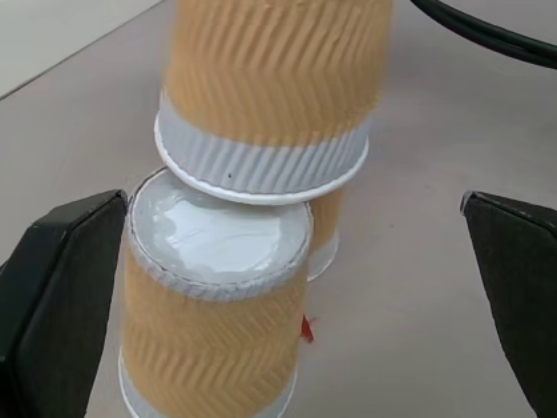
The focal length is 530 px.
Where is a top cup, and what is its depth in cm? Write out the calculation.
Position in the image: (274, 71)
Edges: (178, 6), (387, 38)
Apparent size = √((387 - 178)² + (38 - 6)²) = 211 px
Real size ≈ 5.4 cm
Depth = focal length × real size / apparent size = 530 × 5.4 / 211 = 13.6 cm
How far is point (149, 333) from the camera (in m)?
0.154
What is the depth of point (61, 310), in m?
0.069
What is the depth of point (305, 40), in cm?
12.2
